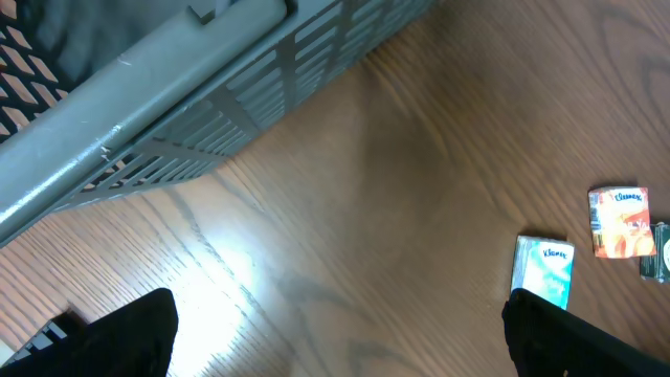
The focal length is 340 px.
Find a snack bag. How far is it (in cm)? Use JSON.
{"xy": [620, 203], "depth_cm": 35.4}
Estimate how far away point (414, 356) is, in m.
0.361
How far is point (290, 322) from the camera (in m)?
0.350
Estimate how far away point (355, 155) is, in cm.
35.8
